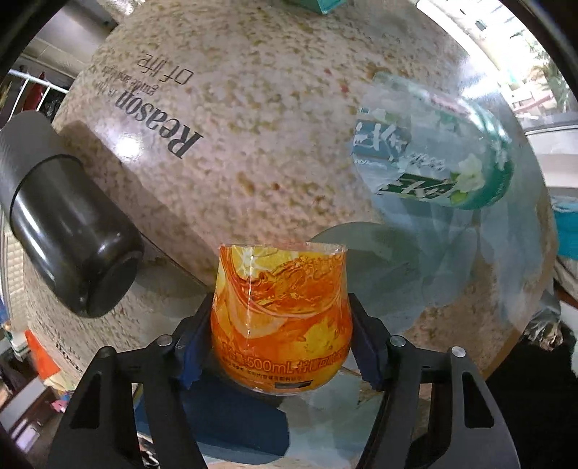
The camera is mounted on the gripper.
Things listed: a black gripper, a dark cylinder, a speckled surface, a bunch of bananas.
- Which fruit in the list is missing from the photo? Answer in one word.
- Bananas
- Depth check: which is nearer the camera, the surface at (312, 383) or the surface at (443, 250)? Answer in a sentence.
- Between the surface at (312, 383) and the surface at (443, 250), the lens is nearest to the surface at (312, 383).
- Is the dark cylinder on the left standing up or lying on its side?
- Lying on its side
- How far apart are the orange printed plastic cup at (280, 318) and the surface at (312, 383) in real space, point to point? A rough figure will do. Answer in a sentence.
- The distance of the orange printed plastic cup at (280, 318) from the surface at (312, 383) is about 0.04 m.
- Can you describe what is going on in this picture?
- A black two-fingered gripper is around an orange and yellow printed container above a speckled brown surface. A clear green-labelled container and a dark cylinder are also on the surface. Some clutter can be seen past its edges.
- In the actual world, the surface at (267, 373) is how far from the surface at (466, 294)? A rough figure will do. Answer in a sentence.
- As the crow flies, the surface at (267, 373) to the surface at (466, 294) is 0.20 m.
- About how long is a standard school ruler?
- About 30 centimetres
